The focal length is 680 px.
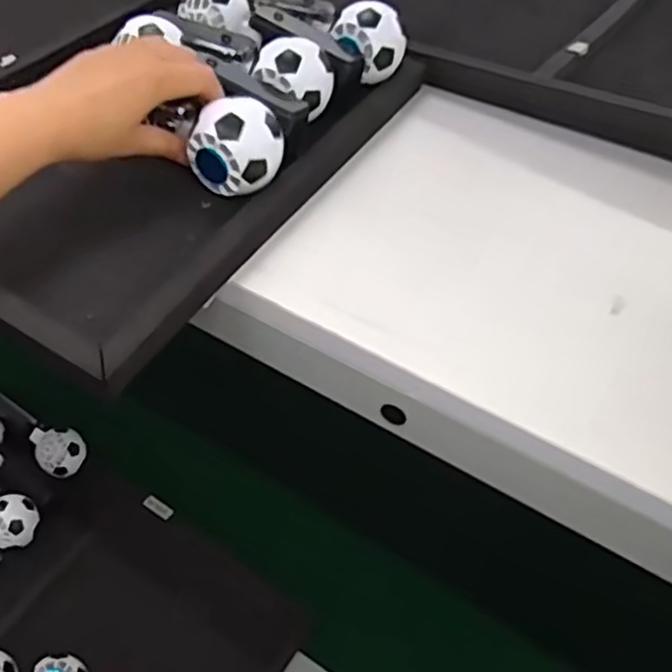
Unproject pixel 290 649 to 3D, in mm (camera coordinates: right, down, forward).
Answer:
(-61, 365, 784)

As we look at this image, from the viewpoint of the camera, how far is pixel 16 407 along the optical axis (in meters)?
0.867

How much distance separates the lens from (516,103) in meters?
0.633

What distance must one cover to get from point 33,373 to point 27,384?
1.9 centimetres

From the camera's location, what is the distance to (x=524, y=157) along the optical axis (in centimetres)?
63.0

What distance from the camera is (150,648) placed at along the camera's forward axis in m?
0.761

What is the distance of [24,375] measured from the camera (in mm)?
855

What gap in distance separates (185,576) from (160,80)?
2.002ft

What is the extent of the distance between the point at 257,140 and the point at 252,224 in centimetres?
5.4

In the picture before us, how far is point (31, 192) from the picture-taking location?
0.459 meters

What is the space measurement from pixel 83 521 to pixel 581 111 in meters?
0.701

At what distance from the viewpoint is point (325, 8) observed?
60.4 centimetres

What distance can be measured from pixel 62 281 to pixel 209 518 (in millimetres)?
529

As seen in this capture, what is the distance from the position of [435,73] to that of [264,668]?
0.642 meters

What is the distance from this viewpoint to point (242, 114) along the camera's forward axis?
0.441 meters

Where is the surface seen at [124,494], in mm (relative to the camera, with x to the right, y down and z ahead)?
(-286, 211, 852)

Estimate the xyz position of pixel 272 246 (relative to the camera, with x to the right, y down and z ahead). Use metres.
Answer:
(-0.050, -0.062, 0.475)

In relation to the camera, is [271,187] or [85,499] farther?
[85,499]

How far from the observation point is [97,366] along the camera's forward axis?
34.8 cm
